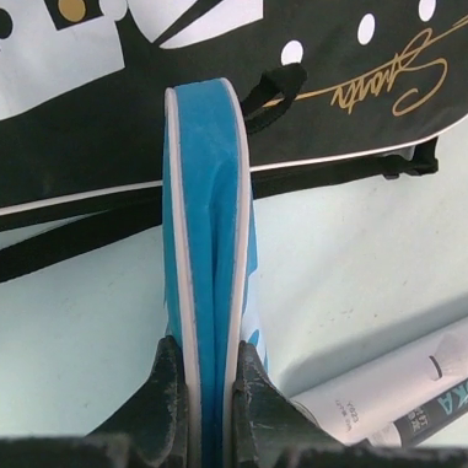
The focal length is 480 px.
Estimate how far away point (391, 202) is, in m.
0.447
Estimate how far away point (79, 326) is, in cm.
30.3
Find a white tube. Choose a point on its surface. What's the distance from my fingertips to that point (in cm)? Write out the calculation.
Where the fingertips would meet: pixel (215, 354), depth ≈ 14.9 cm
White tube: pixel (353, 404), depth ≈ 45.0 cm
Ahead = object depth − fingertip depth = 45.0 − 14.9 = 30.1 cm
Right of the fingertips ≈ 12.5 cm
Down from the fingertips ≈ 8.3 cm
Straight-line distance = √(ahead² + right² + down²) = √(30.1² + 12.5² + 8.3²) = 33.6 cm
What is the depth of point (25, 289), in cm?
27.4
